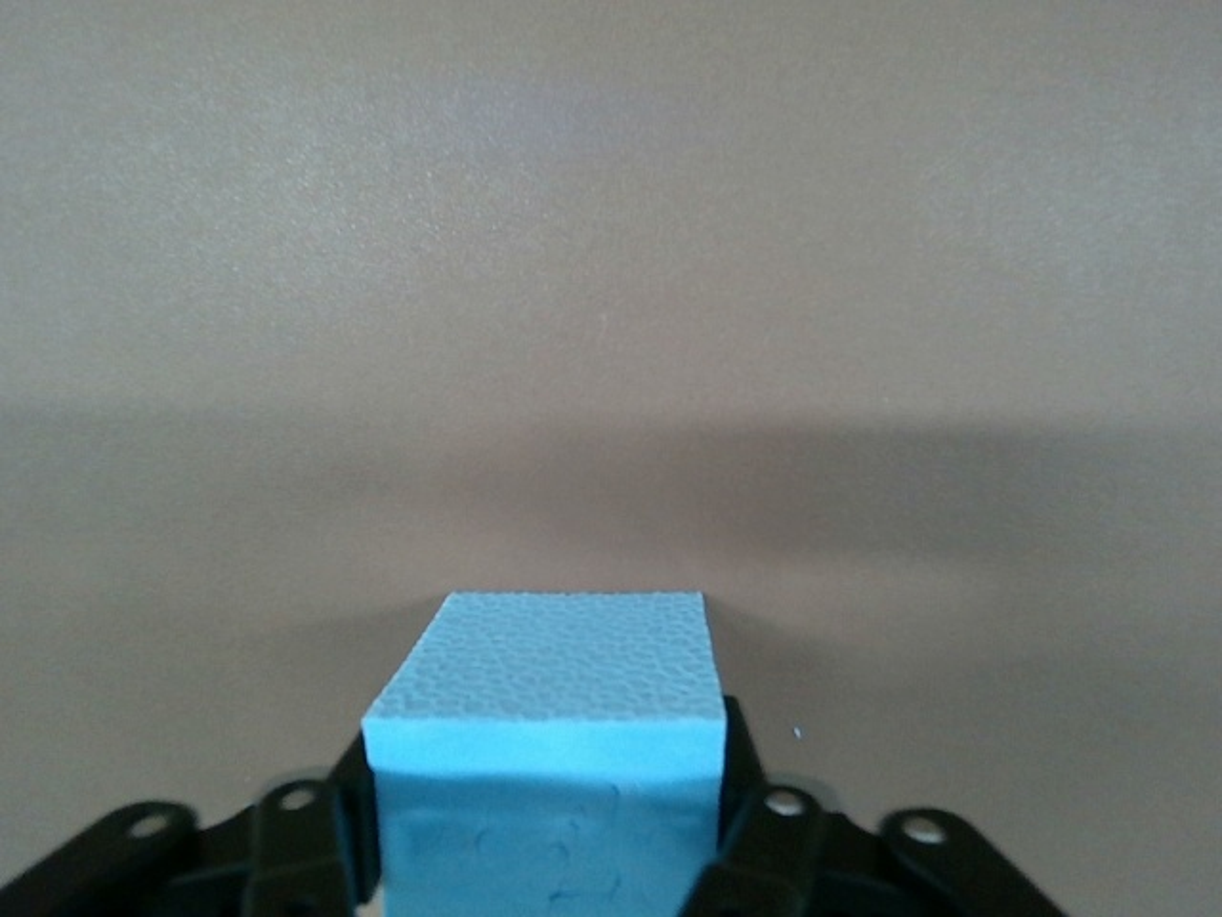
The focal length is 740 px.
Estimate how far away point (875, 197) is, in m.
0.16
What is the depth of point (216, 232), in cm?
16.4
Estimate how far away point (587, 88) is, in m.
0.16
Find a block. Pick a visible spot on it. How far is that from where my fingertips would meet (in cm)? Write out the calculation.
Where the fingertips would meet: at (567, 730), depth ≈ 16.4 cm
Block: at (545, 736), depth ≈ 12.0 cm
Forward = object depth − fingertip depth = 12.0 − 16.4 = -4.4 cm
Right of the fingertips ≈ -0.1 cm
Down from the fingertips ≈ -1.5 cm
Straight-line distance = √(forward² + right² + down²) = √((-4.4)² + (-0.1)² + (-1.5)²) = 4.6 cm
